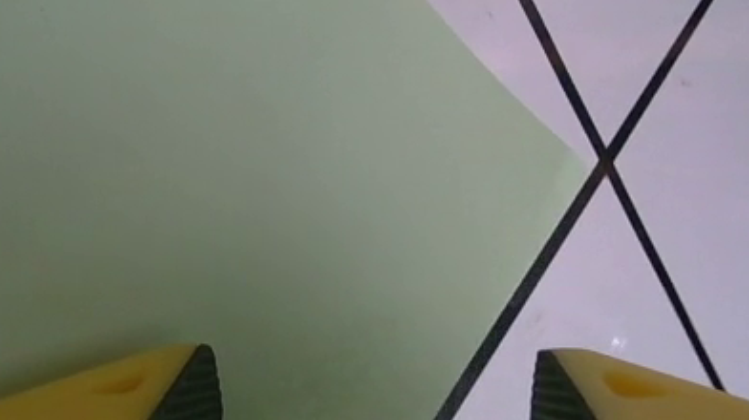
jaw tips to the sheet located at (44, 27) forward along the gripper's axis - 16 mm
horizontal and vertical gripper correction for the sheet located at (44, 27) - Left by 40 mm; up by 41 mm
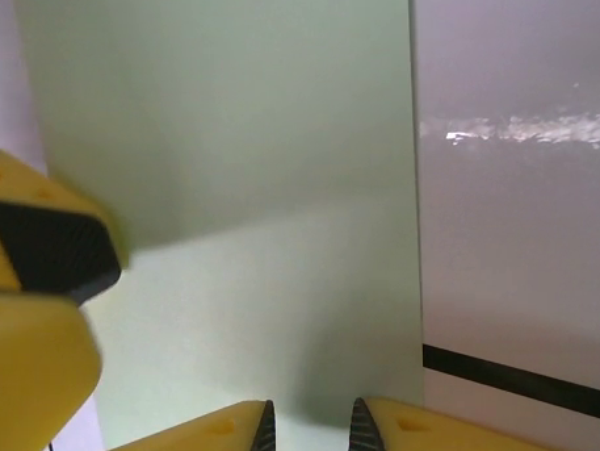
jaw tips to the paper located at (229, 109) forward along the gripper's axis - 28 mm
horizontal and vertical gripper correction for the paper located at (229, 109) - Left by 17 mm; up by 50 mm
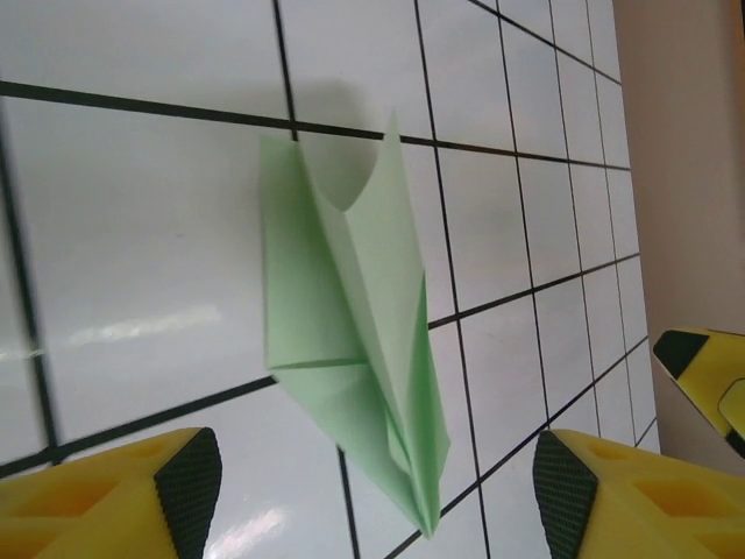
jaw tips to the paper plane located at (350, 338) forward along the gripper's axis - 105 mm
